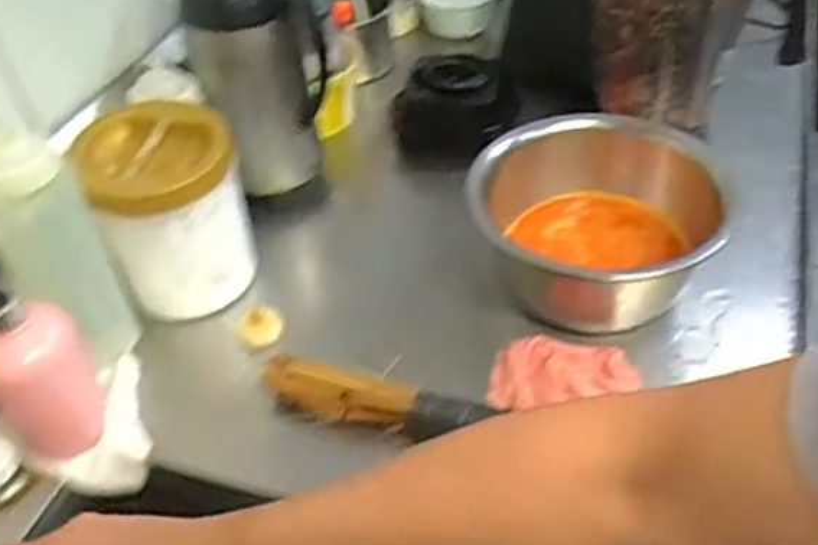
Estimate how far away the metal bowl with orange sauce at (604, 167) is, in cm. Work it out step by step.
Endpoints: (466, 203), (732, 203)
Physical size ≈ 25.1 cm
Size in the image = 732 - 466 = 266 px
Focal length ≈ 820 px
Depth = focal length · physical size / size in the image = 820 · 25.1 / 266 = 77.4 cm
